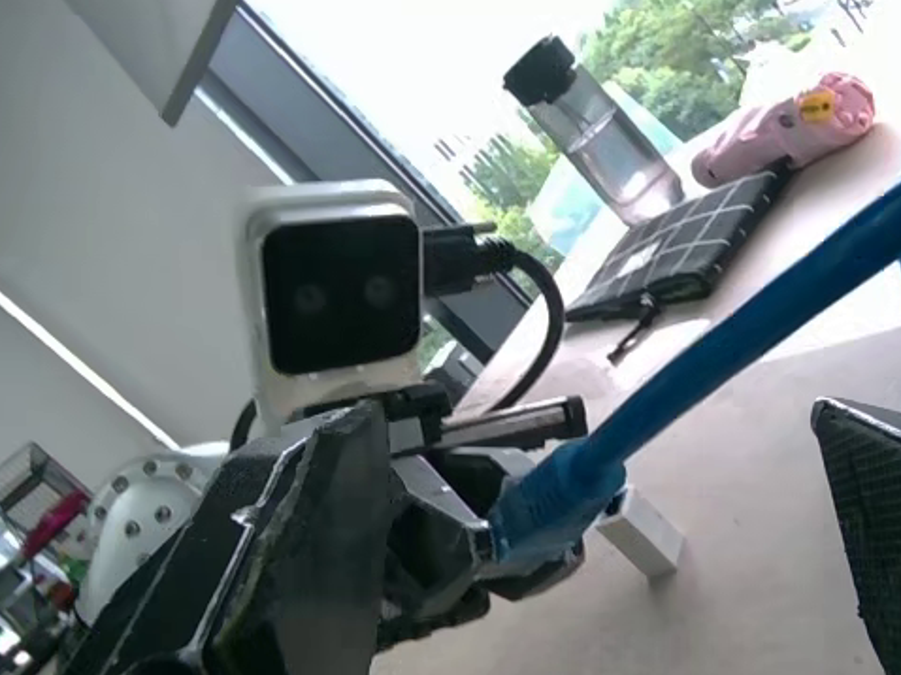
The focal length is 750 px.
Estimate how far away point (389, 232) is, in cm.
20.1
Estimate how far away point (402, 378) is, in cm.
22.0
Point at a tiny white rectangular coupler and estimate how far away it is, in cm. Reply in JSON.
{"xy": [636, 532], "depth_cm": 30.4}
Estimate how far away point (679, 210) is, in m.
0.655
